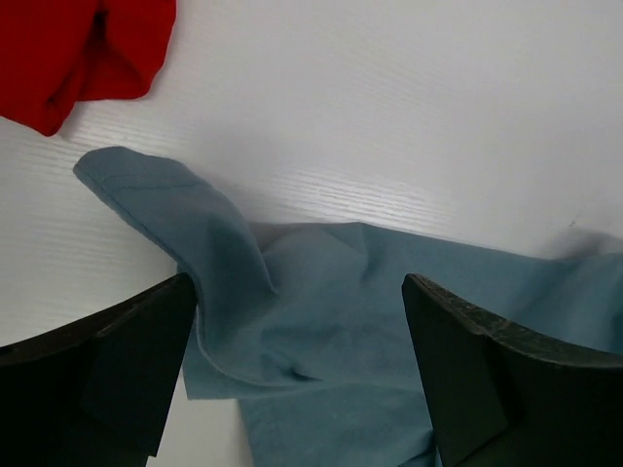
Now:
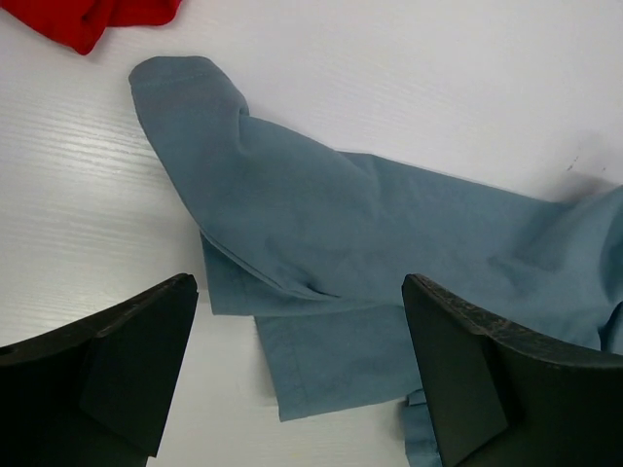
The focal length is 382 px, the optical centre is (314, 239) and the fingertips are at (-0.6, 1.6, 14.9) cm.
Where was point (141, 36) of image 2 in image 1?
[115, 109]
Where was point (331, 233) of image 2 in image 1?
[315, 312]
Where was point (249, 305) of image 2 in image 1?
[228, 389]
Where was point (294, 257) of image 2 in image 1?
[274, 342]
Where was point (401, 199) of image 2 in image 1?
[391, 269]
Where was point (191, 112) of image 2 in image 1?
[164, 194]
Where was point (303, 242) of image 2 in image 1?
[286, 325]
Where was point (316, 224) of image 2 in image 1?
[299, 304]
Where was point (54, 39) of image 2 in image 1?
[17, 121]
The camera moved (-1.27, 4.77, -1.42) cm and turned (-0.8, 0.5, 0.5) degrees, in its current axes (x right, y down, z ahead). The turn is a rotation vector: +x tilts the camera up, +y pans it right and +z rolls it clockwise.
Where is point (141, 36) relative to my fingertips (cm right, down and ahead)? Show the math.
Same point in image 1: (115, 109)
Lens distortion: small
Without the rotation = (115, 109) rotated by (0.8, -0.5, -0.5) degrees = (109, 104)
Disparity in y = 104 - 36 = 68 px
Pixels from centre = 104 - 239 = -135 px
Depth = (focal length × move down - pixels from centre × move ahead) / disparity = (382 × 4.77 - (-135) × (-1.42)) / 68 = (1822.14 - 191.7) / 68 = 1630.44 / 68 = 24.0 cm
Right of the camera ≈ -11.0 cm
Down from the camera ≈ -12.9 cm
Offset = (right, down, depth) - fingertips = (-11.0, -12.9, 24.0) - (-0.6, 1.6, 14.9) = (-10.4, -14.5, 9.1) cm
If I closed now, would that point be between the fingertips? no
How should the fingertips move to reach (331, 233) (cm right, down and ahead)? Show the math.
Same point in image 1: (315, 312)
Lens distortion: small
Without the rotation = (315, 312) rotated by (0.8, -0.5, -0.5) degrees = (312, 306)
Disparity in y = 306 - 233 = 73 px
Pixels from centre = 306 - 239 = 67 px
Depth = (focal length × move down - pixels from centre × move ahead) / disparity = (382 × 4.77 - 67 × (-1.42)) / 73 = (1822.14 - (-95.14)) / 73 = 1917.28 / 73 = 26.3 cm
Right of the camera = (x - centre x) × depth / focal length = (331 - 314) × 26.3 / 382 = 1.2 cm
Down from the camera = (y - centre y) × depth / focal length = (233 - 239) × 26.3 / 382 = -0.4 cm
Offset = (right, down, depth) - fingertips = (1.2, -0.4, 26.3) - (-0.6, 1.6, 14.9) = (1.8, -2.0, 11.4) cm
If I closed now, would that point be between the fingertips? no
